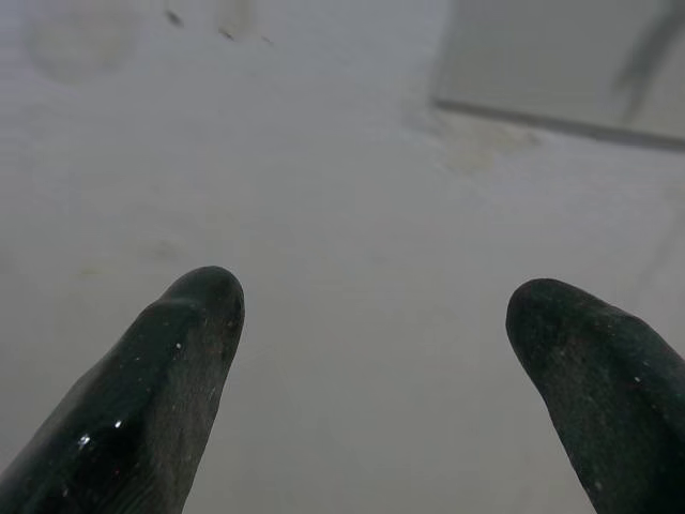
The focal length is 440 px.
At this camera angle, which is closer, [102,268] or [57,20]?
[57,20]

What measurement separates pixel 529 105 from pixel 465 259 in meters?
0.146

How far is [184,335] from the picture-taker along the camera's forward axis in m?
0.070

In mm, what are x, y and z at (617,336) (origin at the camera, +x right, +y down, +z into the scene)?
(44, 13, 72)

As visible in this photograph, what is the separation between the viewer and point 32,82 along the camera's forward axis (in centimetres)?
30.5

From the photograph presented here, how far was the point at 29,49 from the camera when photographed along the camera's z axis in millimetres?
294

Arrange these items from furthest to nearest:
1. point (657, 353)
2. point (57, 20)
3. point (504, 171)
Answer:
point (504, 171) > point (57, 20) > point (657, 353)

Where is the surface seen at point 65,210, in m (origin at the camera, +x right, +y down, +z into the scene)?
(-0.237, -0.038, 0.358)

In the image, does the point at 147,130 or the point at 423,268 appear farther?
the point at 423,268

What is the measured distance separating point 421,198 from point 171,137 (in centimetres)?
20.8

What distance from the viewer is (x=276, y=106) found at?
0.325m

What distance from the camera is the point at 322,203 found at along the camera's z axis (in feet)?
1.218

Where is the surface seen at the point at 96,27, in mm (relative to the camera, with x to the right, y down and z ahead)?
(-171, -155, 290)

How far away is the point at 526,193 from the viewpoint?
381mm

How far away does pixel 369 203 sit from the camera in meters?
0.375

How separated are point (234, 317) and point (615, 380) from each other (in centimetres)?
7.4

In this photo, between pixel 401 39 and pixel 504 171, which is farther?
pixel 504 171

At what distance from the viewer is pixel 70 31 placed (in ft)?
0.954

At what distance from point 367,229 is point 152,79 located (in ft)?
0.671

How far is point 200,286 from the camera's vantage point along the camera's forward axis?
0.293 feet

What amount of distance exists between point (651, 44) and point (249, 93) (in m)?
0.297

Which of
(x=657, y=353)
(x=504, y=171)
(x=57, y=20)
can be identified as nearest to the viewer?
(x=657, y=353)
